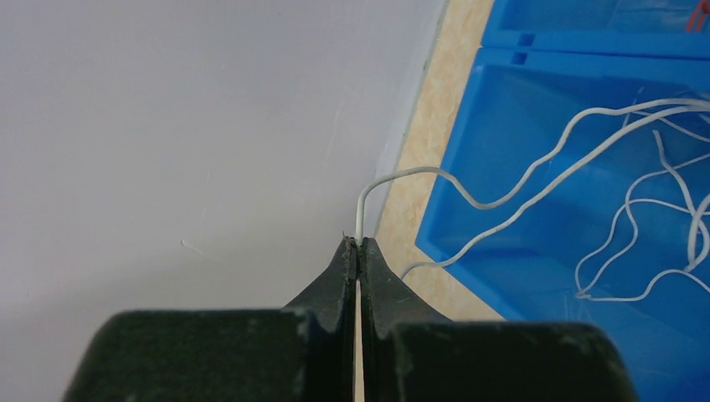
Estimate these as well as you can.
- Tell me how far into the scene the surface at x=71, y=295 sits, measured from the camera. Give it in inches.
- About 16.4 in.
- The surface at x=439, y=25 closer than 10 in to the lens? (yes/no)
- No.
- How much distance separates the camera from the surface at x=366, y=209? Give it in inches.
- About 22.0 in.
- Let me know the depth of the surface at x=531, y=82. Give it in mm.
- About 250 mm.
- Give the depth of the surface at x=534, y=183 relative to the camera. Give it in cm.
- About 30.6 cm.
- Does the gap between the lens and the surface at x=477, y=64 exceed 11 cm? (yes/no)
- Yes.
